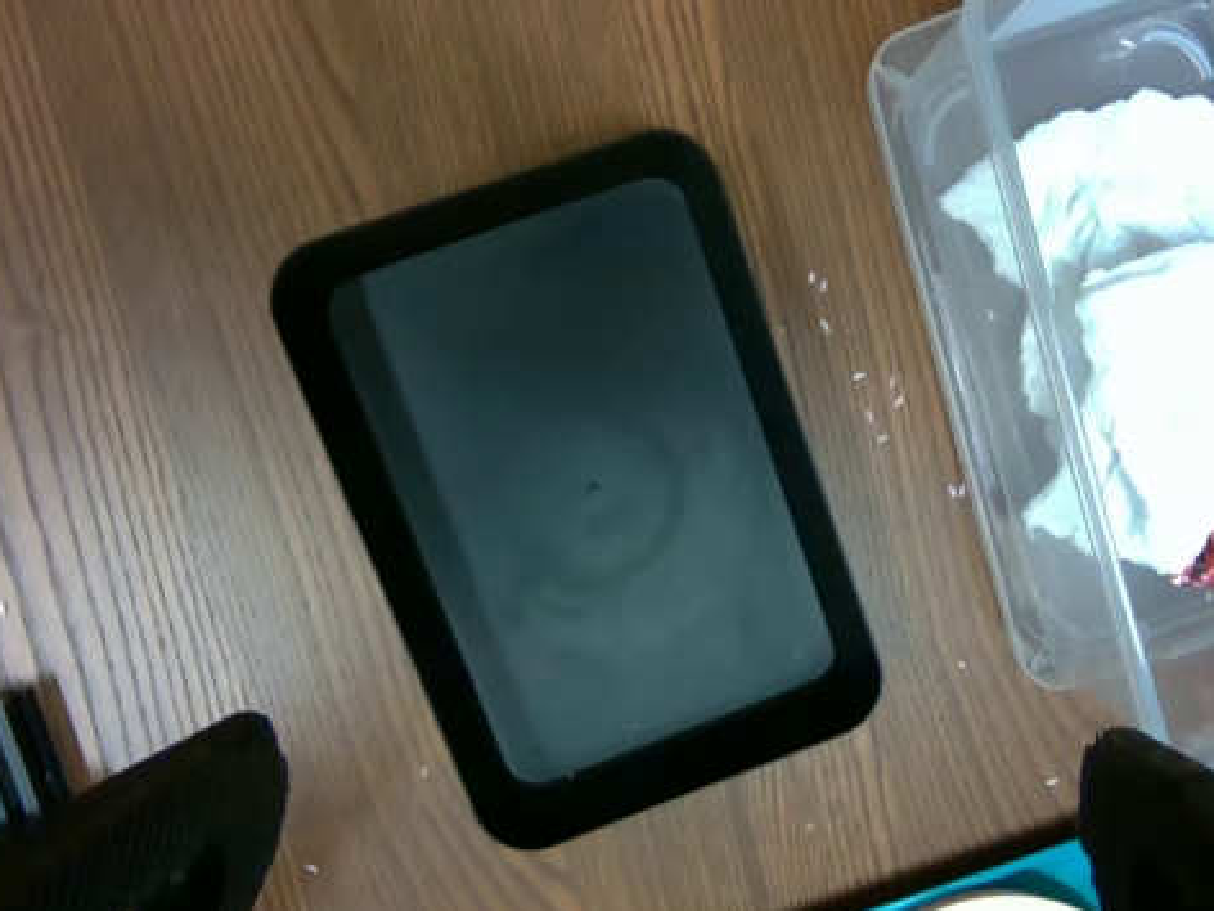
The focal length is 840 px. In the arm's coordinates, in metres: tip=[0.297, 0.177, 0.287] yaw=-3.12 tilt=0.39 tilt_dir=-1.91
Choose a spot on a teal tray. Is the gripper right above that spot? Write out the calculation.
Teal tray: pixel (1048, 873)
Where the gripper would land: (593, 479)
Error right in the image ≈ 0.233 m
Error up in the image ≈ -0.205 m
Image right, in the arm's axes = (cos(yaw), sin(yaw)) = (cos(-3.12), sin(-3.12)) = (-1.000, -0.022)
Image up, in the arm's axes = (-sin(yaw), cos(yaw)) = (0.022, -1.000)
Move = error right × image right + error up × image up = 0.233 × (-1.000, -0.022) + (-0.205) × (0.022, -1.000) = (-0.238, 0.200) m
Goal = tip + move = (0.297, 0.177) + (-0.238, 0.200) = (0.059, 0.377) m
Distance to move = √((-0.238)² + 0.200²) = 0.311 m
Lined up (within 0.02 m)? 0.311 ≥ 0.02, so no
